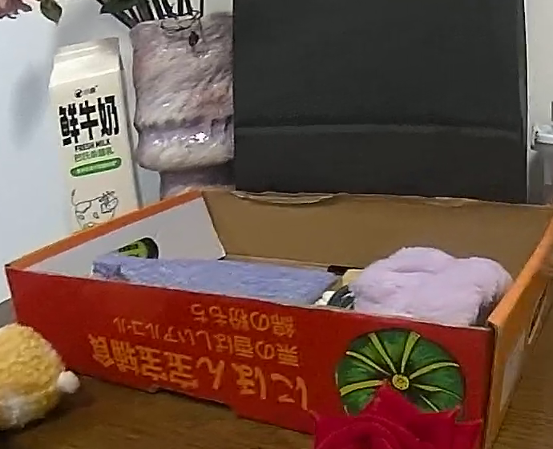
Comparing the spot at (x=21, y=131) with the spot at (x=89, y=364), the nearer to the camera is the spot at (x=89, y=364).
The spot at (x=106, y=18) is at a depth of 718 mm.
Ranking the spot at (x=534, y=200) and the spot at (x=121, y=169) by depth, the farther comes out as the spot at (x=121, y=169).
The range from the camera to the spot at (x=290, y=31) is 501 mm.
